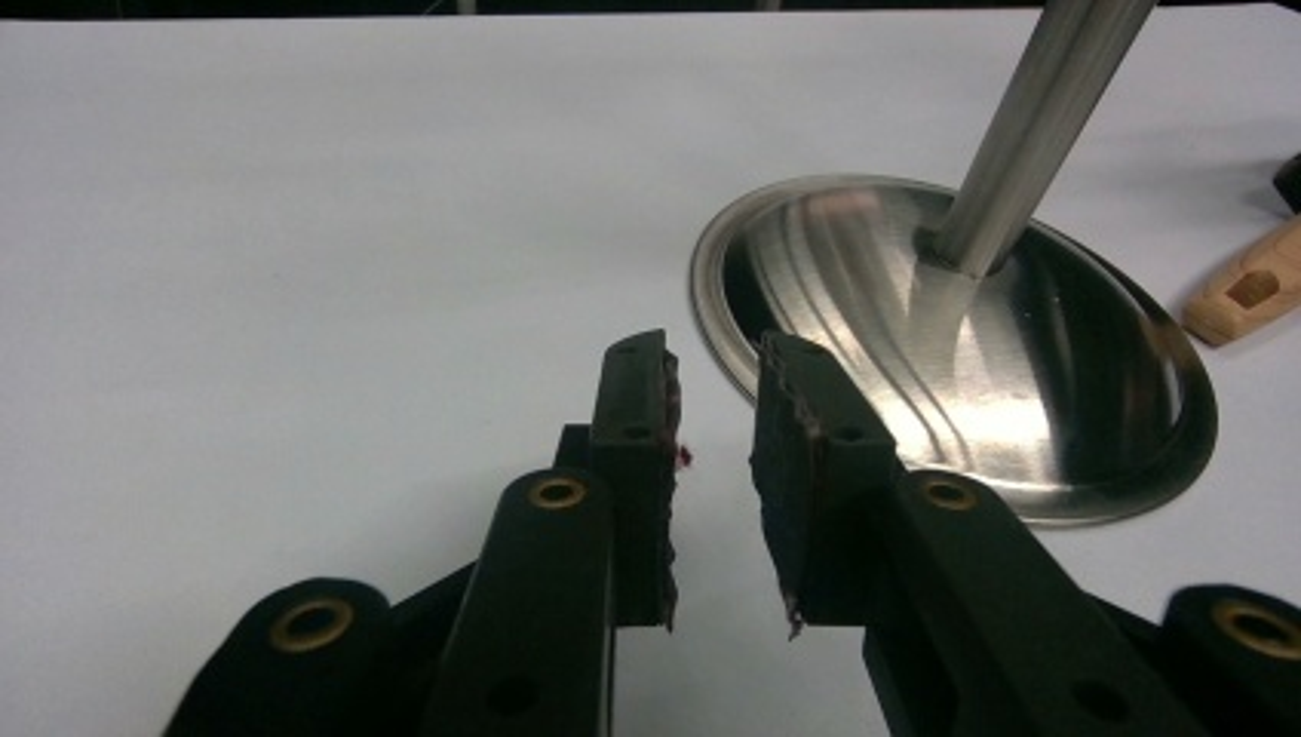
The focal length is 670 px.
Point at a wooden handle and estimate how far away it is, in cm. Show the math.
Location: (1250, 293)
Edges: (1234, 260), (1274, 318)
Apparent span = sqrt((1274 - 1234)^2 + (318 - 260)^2) = 70 px
True span: about 2.1 cm
Depth = focal length * true span / apparent span = 670 * 2.1 / 70 = 20.1 cm
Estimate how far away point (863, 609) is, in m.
0.078
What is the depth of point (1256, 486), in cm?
16.1
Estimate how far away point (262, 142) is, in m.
0.229
